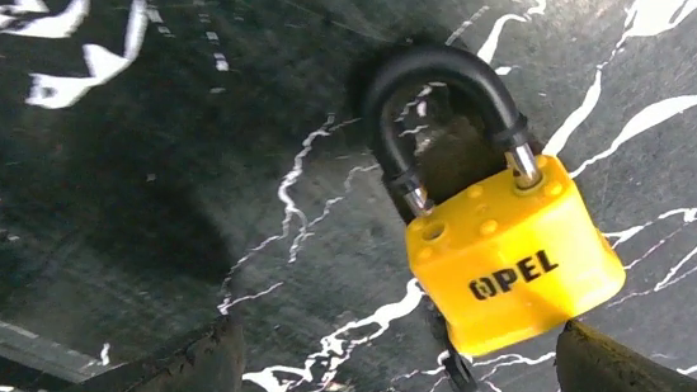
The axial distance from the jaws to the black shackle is 0.025 m.
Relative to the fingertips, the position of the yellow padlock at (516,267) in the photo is higher.
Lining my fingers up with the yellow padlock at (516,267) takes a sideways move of 0.028 m to the right.
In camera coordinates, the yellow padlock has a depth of 0.131 m.
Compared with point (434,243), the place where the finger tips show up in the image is lower.
